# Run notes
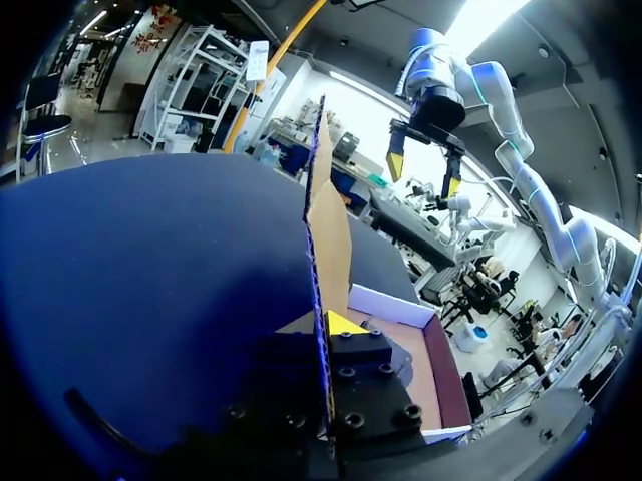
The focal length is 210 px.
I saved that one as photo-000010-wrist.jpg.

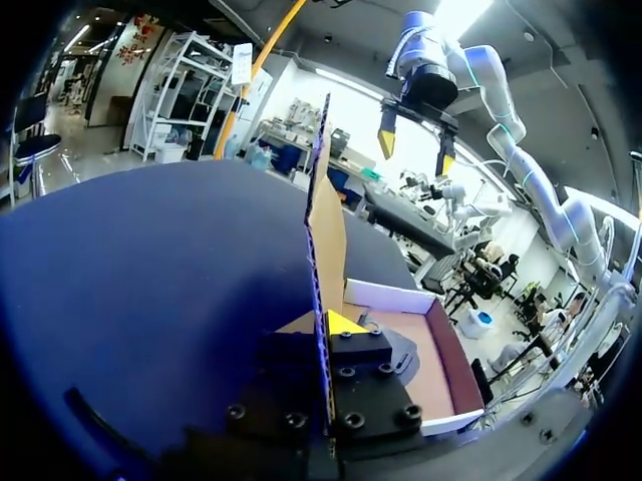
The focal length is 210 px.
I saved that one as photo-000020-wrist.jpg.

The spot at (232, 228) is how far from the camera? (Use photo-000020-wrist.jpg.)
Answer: From the lens, the spot at (232, 228) is about 32 cm away.
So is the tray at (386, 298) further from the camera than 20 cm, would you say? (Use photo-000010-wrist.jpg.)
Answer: Yes.
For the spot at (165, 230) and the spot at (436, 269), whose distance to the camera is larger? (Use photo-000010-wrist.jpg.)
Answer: As for the spot at (165, 230) and the spot at (436, 269), the farther away is the spot at (436, 269).
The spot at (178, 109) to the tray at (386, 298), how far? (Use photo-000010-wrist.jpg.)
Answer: The spot at (178, 109) and the tray at (386, 298) are 311 cm apart.
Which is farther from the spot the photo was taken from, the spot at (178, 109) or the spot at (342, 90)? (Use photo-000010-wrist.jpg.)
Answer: Of the spot at (178, 109) and the spot at (342, 90), the camera is farther from the spot at (342, 90).
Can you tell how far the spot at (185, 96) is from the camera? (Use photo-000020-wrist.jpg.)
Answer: The camera is separated from the spot at (185, 96) by 198 cm.
